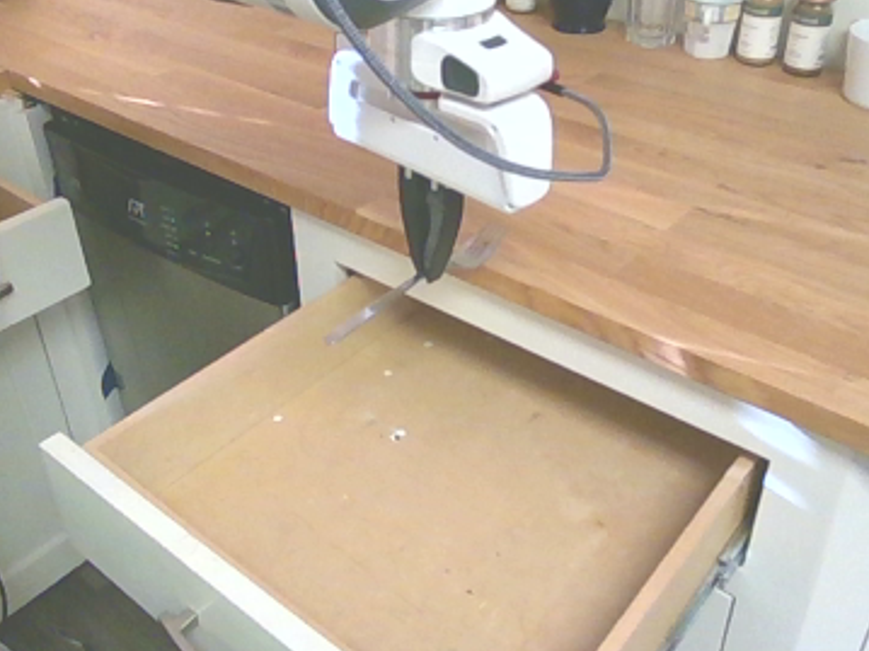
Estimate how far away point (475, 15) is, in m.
0.618
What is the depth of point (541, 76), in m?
0.613
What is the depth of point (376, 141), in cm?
71.2
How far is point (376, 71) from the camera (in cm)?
64.2
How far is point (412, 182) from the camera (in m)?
0.710
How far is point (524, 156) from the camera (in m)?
0.615
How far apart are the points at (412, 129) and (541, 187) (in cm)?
10.5
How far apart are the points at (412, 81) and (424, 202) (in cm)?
11.4
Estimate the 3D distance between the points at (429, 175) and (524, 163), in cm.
8.9
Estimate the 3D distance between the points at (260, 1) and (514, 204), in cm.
20.7
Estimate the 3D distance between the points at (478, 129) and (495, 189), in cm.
4.2
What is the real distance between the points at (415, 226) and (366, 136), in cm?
7.8
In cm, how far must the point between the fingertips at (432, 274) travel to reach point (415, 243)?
3.4
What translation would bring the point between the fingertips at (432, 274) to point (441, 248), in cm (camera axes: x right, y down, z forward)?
0.7, -2.1, -2.8
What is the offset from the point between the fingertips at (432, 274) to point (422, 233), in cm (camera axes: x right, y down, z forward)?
-0.8, -3.2, -2.6
